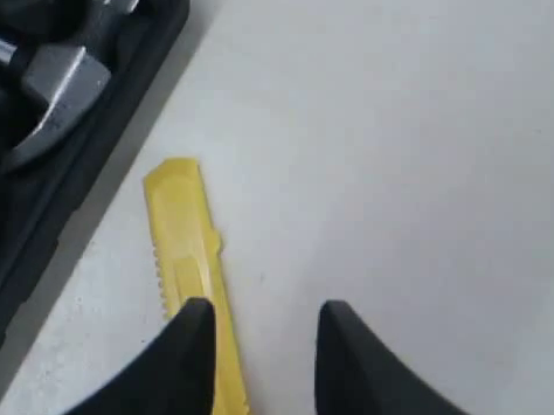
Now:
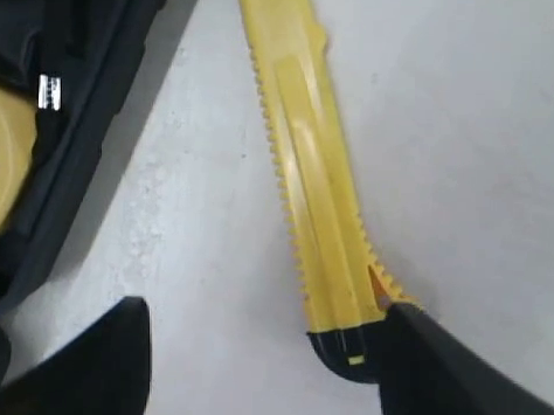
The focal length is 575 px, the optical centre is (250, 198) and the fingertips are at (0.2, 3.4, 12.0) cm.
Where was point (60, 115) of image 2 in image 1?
out of view
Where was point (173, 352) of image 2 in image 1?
out of view
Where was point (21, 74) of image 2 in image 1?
out of view
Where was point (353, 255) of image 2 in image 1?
out of view
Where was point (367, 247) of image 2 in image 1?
out of view
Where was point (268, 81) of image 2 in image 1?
[168, 276]
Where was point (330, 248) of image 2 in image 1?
out of view
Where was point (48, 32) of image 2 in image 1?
out of view
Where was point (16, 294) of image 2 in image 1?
out of view
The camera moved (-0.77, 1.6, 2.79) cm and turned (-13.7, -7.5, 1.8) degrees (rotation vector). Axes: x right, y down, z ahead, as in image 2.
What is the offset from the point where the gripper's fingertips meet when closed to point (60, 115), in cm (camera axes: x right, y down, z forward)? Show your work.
Match in image 1: out of view, so can't triangulate
Depth by eye: about 17.4 cm
Right of the camera = (x - centre x) * depth / focal length = (60 - 250) * 17.4 / 575 = -5.7 cm
Down from the camera = (y - centre y) * depth / focal length = (115 - 198) * 17.4 / 575 = -2.5 cm
From the fingertips = (right, down, depth) - fingertips = (-5.7, -2.5, 17.4) - (0.2, 3.4, 12.0) = (-5.9, -5.9, 5.4) cm
Would closing now pinch that exact spot? no
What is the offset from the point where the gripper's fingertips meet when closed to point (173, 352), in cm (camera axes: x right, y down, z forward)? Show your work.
Match in image 1: out of view, so can't triangulate
Depth by eye: about 20.8 cm
Right of the camera = (x - centre x) * depth / focal length = (173 - 250) * 20.8 / 575 = -2.8 cm
Down from the camera = (y - centre y) * depth / focal length = (352 - 198) * 20.8 / 575 = 5.6 cm
From the fingertips = (right, down, depth) - fingertips = (-2.8, 5.6, 20.8) - (0.2, 3.4, 12.0) = (-3.0, 2.2, 8.8) cm
Would closing now pinch that exact spot? no
